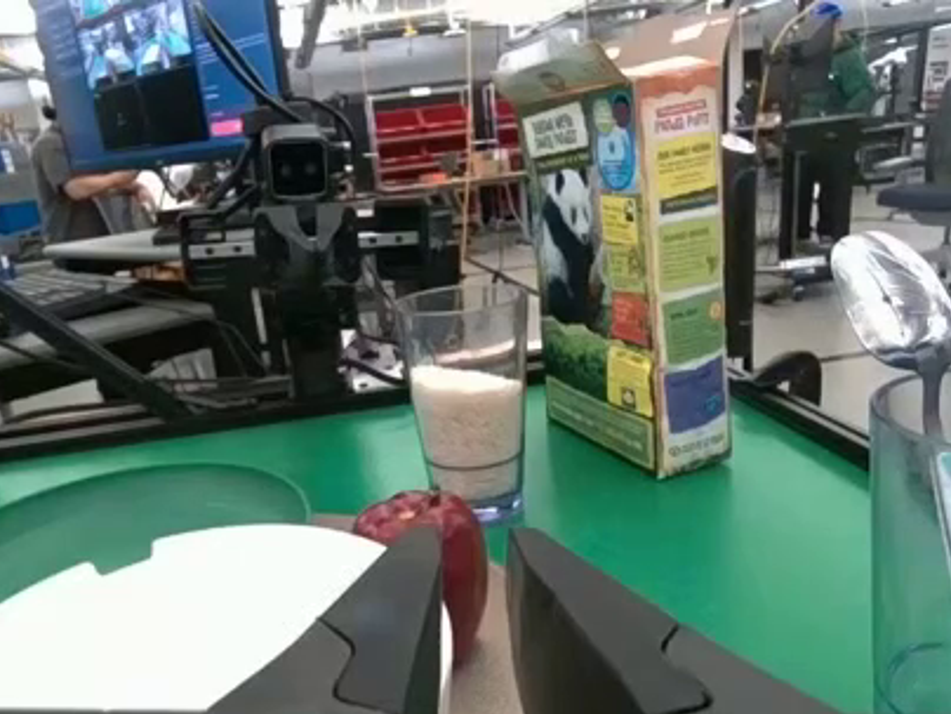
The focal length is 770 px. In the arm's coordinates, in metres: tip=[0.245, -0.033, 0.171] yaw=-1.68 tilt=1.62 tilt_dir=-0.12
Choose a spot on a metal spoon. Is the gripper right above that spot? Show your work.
Metal spoon: pixel (888, 298)
Where the gripper would land: below the picture
Error right in the picture ~ 0.168 m
Error up in the picture ~ 0.182 m
Picture right, in the arm's axes = (cos(yaw), sin(yaw)) = (cos(-1.68), sin(-1.68)) = (-0.109, -0.994)
Picture up, in the arm's axes = (-sin(yaw), cos(yaw)) = (0.994, -0.109)
Move = error right * picture right + error up * picture up = 0.168 * (-0.109, -0.994) + 0.182 * (0.994, -0.109) = (0.163, -0.187) m
Target = tip + move = (0.245, -0.033) + (0.163, -0.187) = (0.408, -0.220) m
Distance to move = sqrt(0.163**2 + (-0.187)**2) = 0.248 m
Lined up (within 0.02 m)? 0.248 >= 0.02, so no
